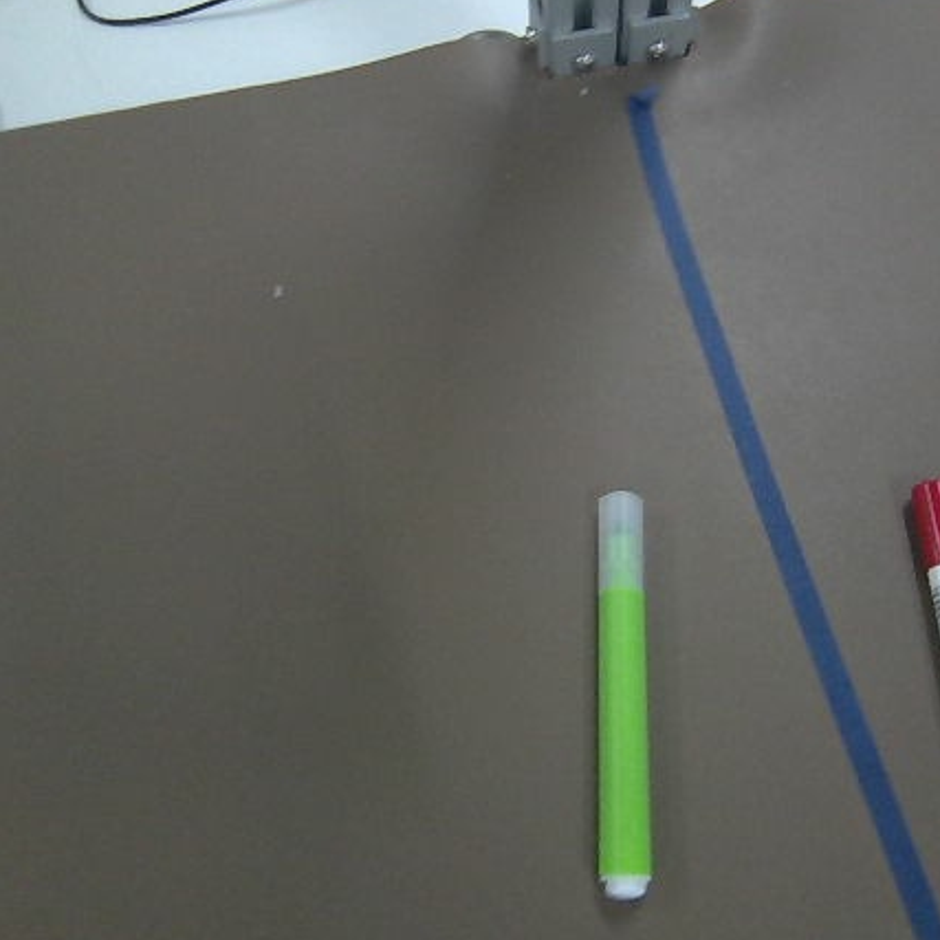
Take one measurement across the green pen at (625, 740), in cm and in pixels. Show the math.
Real size ≈ 13.3 cm
Edges: (625, 492), (625, 899)
Size in the image = 899 - 492 = 407 px
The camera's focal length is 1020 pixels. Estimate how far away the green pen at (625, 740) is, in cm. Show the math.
Depth = focal length · real size / size in the image = 1020 · 13.3 / 407 = 33.3 cm
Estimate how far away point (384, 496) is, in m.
0.37
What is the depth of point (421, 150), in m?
0.43
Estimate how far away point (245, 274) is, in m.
0.41
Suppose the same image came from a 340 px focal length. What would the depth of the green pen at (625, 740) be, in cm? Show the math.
Depth = focal length · real size / size in the image = 340 · 13.3 / 407 = 11.1 cm
